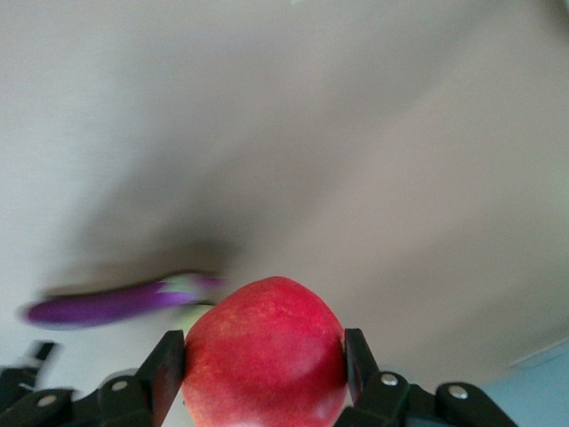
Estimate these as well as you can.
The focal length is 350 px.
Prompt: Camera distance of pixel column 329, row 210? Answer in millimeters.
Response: approx. 389 millimeters

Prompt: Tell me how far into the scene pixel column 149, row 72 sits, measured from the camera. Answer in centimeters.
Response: approx. 28.3 centimeters

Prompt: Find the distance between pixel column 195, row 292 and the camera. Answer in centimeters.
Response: approx. 40.7 centimeters

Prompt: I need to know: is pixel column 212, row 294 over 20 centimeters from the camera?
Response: yes

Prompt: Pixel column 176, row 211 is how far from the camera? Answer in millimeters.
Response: approx. 369 millimeters

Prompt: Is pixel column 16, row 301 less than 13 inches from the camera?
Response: no

